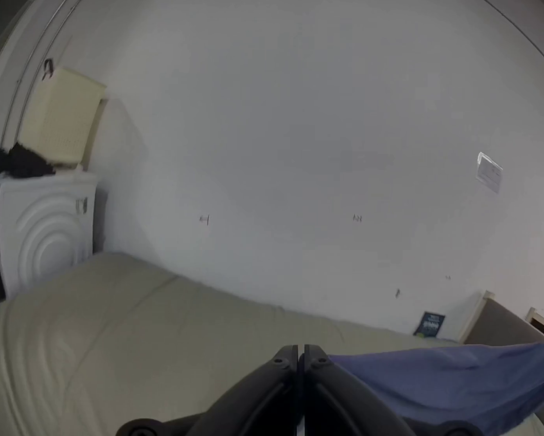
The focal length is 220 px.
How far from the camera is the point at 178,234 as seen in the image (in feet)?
3.218

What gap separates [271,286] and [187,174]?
2.063 feet

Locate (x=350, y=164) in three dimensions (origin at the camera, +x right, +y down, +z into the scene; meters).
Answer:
(0.329, -0.235, 0.895)

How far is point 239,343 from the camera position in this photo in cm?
60.6

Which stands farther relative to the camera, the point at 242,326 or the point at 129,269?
the point at 129,269

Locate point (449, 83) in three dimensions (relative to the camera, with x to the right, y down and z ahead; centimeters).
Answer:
(90.9, -78.9, 80.6)

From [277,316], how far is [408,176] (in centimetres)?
84.8

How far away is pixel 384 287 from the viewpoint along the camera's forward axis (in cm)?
92.0

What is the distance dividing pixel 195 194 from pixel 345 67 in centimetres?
89.6

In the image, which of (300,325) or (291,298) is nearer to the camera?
(300,325)

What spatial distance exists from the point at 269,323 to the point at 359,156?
779 millimetres

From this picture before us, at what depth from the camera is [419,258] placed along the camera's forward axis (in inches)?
35.25

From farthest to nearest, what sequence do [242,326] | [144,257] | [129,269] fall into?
[144,257] > [129,269] > [242,326]

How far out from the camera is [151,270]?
908 mm

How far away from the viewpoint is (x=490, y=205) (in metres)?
0.830

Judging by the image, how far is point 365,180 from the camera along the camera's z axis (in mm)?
894

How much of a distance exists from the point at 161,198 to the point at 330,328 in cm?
96.1

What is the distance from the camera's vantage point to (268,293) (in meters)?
0.963

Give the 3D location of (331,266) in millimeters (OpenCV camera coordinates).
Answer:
(258, 211, 932)

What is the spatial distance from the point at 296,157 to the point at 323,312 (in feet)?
2.328

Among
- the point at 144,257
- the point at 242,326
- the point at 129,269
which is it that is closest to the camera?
the point at 242,326

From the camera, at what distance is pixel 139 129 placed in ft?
3.155
